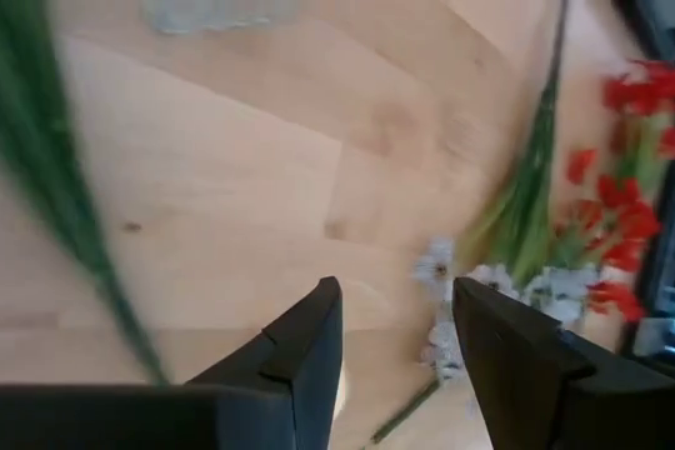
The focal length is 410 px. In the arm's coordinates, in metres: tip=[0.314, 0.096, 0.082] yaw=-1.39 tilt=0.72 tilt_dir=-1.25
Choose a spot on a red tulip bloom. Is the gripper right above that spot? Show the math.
Red tulip bloom: at (581, 158)
Going straight down, the gripper lands at: (245, 234)
Offset right in the image ≈ 0.321 m
Offset up in the image ≈ 0.015 m
Image right, in the arm's axes = (cos(yaw), sin(yaw)) = (cos(-1.39), sin(-1.39)) = (0.180, -0.984)
Image up, in the arm's axes = (-sin(yaw), cos(yaw)) = (0.984, 0.180)
Move = offset right * image right + offset up * image up = 0.321 * (0.180, -0.984) + 0.015 * (0.984, 0.180) = (0.073, -0.313) m
New position = tip + move = (0.314, 0.096) + (0.073, -0.313) = (0.387, -0.217) m
Distance to move = sqrt(0.073^2 + (-0.313)^2) = 0.321 m
Lined up (within 0.02 m)? 0.321 >= 0.02, so no
